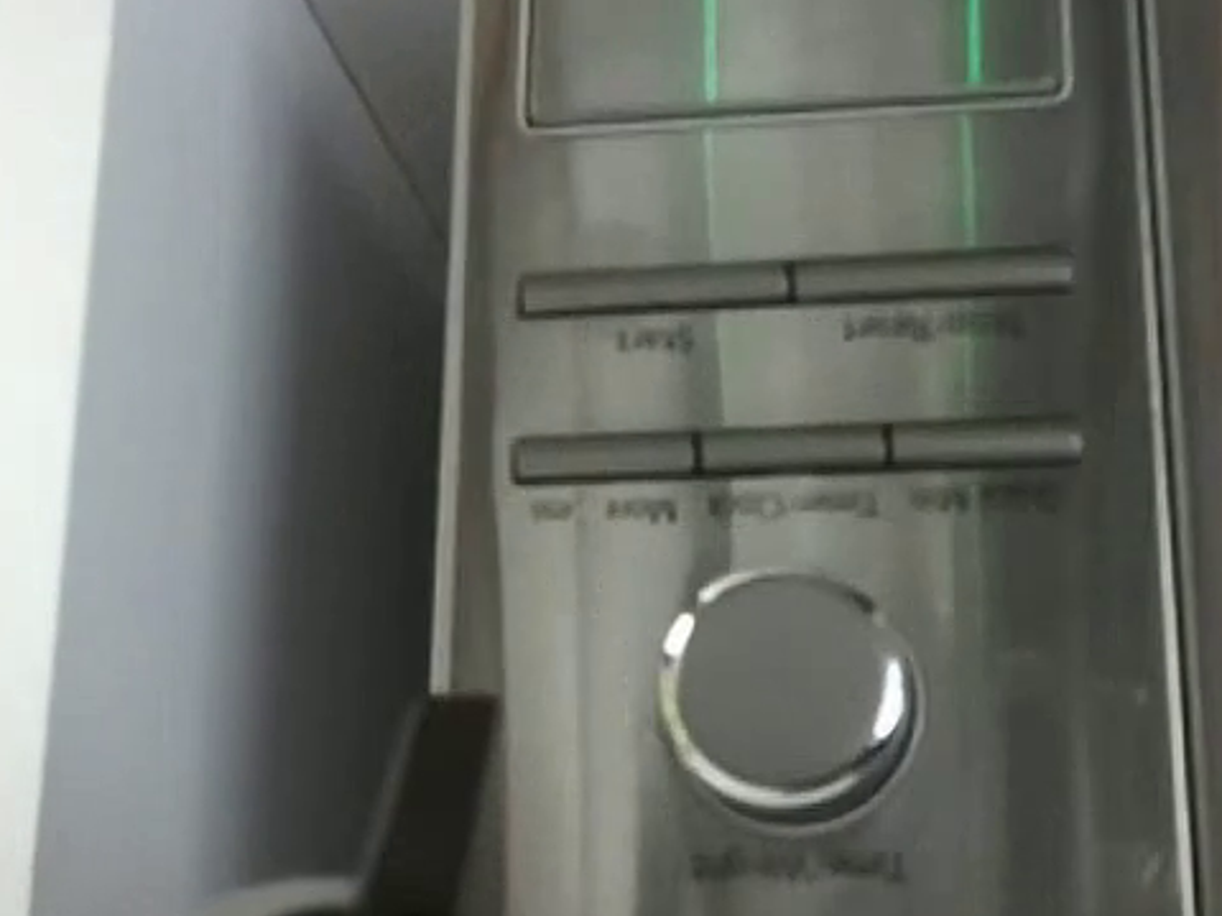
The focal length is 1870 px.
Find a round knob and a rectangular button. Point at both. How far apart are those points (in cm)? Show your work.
Round knob: pixel (792, 695), depth ≈ 20.2 cm
Rectangular button: pixel (598, 452), depth ≈ 22.5 cm
Gap in the image plane ≈ 3.5 cm
Depth gap = 22.5 - 20.2 = 2.3 cm
Total distance = √(gap in the image plane² + depth gap²) = √(3.5² + 2.3²) = 4.2 cm
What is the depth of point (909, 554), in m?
0.216
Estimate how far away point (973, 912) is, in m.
0.205
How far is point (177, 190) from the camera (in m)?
0.254
